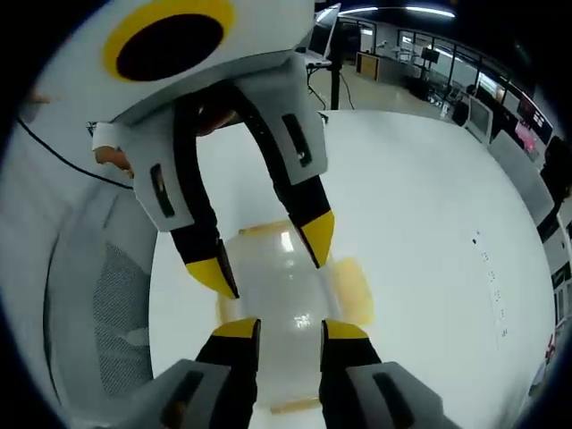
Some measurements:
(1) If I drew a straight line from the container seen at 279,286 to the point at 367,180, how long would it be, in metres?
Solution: 0.241m
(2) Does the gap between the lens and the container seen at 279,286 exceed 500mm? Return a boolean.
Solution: false
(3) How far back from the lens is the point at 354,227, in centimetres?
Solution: 26.8cm
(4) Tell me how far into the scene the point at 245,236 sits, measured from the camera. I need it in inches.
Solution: 10.8in
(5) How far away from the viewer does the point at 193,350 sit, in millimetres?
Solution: 188mm
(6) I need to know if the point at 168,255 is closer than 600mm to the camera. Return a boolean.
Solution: true
